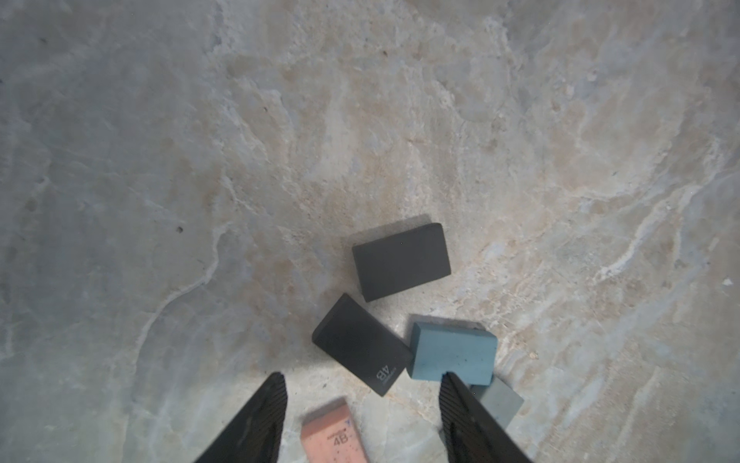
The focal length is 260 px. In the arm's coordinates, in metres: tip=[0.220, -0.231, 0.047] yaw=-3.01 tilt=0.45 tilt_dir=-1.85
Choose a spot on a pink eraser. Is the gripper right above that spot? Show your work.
Pink eraser: at (334, 437)
Where the gripper would land: (354, 348)
Error right in the picture: about -0.009 m
Error up in the picture: about -0.041 m
Picture right, in the arm's axes = (cos(yaw), sin(yaw)) = (cos(-3.01), sin(-3.01)) = (-0.991, -0.131)
Picture up, in the arm's axes = (-sin(yaw), cos(yaw)) = (0.131, -0.991)
Move = error right * picture right + error up * picture up = -0.009 * (-0.991, -0.131) + (-0.041) * (0.131, -0.991) = (0.004, 0.042) m
Target = tip + move = (0.220, -0.231) + (0.004, 0.042) = (0.224, -0.189) m
Distance to move = sqrt(0.004^2 + 0.042^2) = 0.042 m
Lined up (within 0.02 m)? 0.042 >= 0.02, so no
